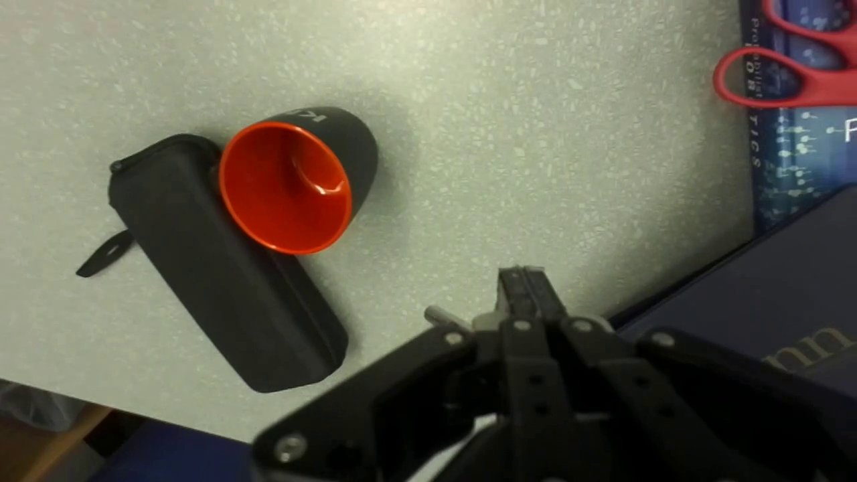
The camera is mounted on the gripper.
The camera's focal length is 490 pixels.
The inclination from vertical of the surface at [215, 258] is 89°.
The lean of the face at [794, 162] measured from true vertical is 78°.
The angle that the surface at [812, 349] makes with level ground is 2°.
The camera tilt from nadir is 29°.
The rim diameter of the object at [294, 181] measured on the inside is 8.4 cm.
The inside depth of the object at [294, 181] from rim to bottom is 7.8 cm.
